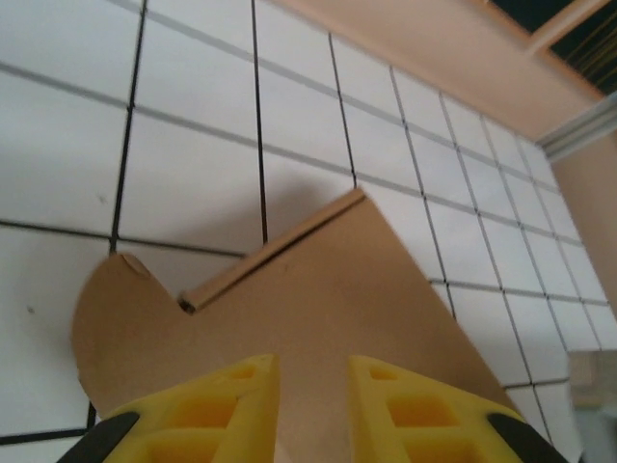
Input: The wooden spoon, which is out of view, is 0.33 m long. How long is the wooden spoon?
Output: The wooden spoon is 0.33 m long.
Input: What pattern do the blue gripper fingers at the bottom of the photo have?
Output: The gripper fingers are yellow rather than blue, with cut-out openings in them.
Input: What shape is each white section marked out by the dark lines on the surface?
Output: Four-sided, like a square
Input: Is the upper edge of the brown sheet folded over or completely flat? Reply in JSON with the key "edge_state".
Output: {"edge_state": "folded over"}
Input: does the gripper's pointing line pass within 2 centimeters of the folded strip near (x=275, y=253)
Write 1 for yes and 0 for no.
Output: 0
